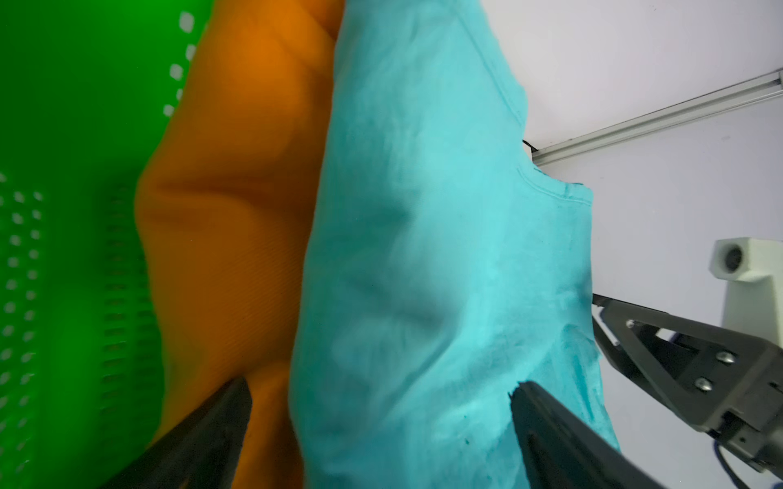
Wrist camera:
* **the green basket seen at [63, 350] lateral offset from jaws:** Left 14.5 centimeters
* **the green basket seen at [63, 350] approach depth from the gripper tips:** 2.6 centimeters
